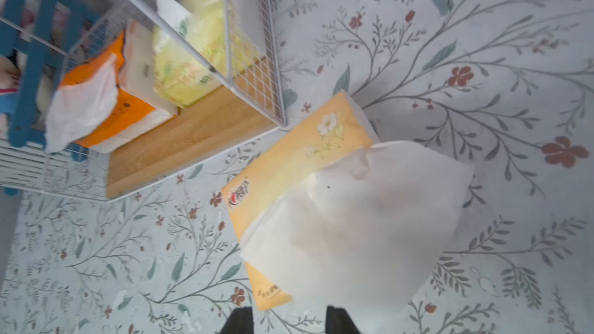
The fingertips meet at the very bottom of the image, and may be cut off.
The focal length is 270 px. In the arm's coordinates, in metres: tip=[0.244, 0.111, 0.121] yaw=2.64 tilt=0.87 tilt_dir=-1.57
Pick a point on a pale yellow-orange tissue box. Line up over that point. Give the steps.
Pale yellow-orange tissue box: pixel (334, 131)
Spot straight below the gripper: (346, 299)
Gap right in the picture: about -0.003 m
Gap up in the picture: about 0.095 m
Picture right, in the arm's axes = (cos(yaw), sin(yaw)) = (cos(2.64), sin(2.64)) = (-0.877, 0.481)
Picture up, in the arm's axes = (-sin(yaw), cos(yaw)) = (-0.481, -0.877)
Move = gap right * picture right + gap up * picture up = -0.003 * (-0.877, 0.481) + 0.095 * (-0.481, -0.877) = (-0.043, -0.085) m
New position = tip + move = (0.244, 0.111) + (-0.043, -0.085) = (0.201, 0.026) m
Length of the move = sqrt((-0.043)^2 + (-0.085)^2) = 0.095 m
Lined up already (within 0.02 m)? 0.095 >= 0.02, so no
